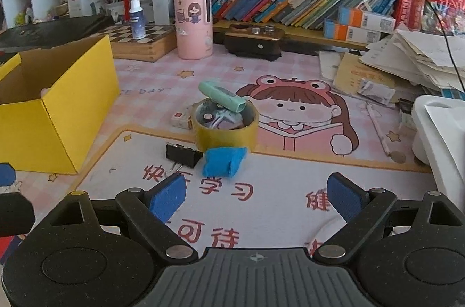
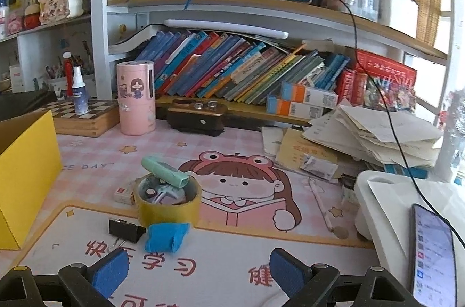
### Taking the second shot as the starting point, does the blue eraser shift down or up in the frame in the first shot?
Up.

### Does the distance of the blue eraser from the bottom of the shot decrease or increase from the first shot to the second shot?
Decrease.

